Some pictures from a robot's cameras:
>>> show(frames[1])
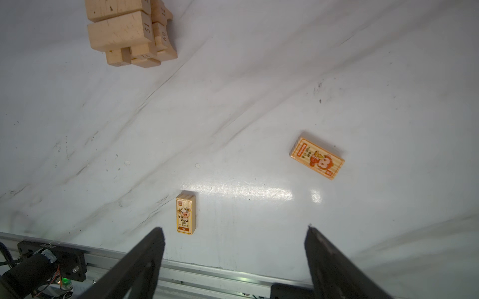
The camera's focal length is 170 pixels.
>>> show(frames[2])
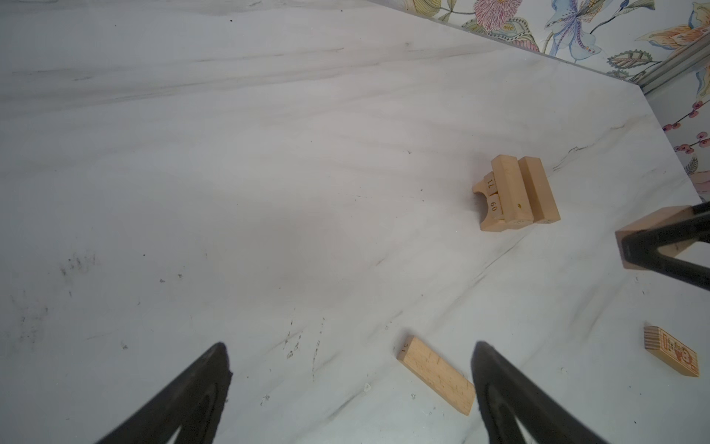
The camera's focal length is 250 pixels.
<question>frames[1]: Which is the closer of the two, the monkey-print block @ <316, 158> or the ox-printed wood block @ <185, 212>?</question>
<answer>The monkey-print block is nearer the lens.</answer>
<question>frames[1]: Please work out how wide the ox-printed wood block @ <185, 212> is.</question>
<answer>Somewhere near 3.3 cm.</answer>
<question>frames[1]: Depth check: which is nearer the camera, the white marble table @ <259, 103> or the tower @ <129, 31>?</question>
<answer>The nearer one is the tower.</answer>
